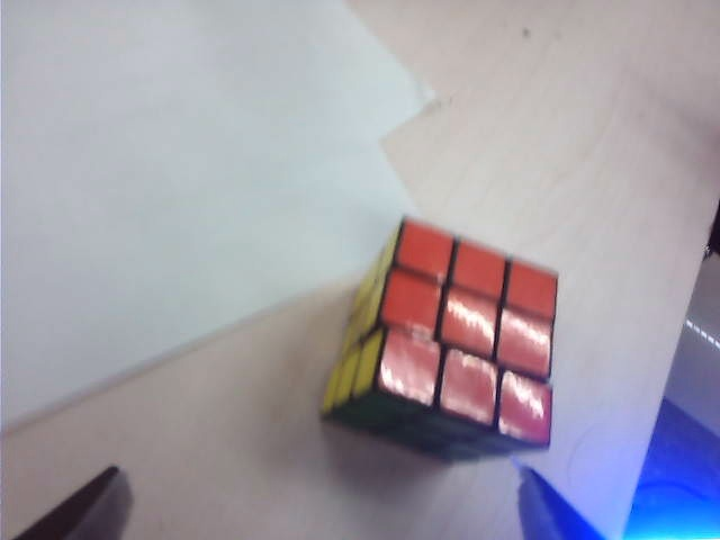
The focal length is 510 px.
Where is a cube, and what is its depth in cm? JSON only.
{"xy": [441, 371], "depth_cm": 14.5}
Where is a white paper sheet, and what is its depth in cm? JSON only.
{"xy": [198, 174], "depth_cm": 20.8}
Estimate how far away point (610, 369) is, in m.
0.235
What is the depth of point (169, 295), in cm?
18.7
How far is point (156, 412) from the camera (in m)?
0.172
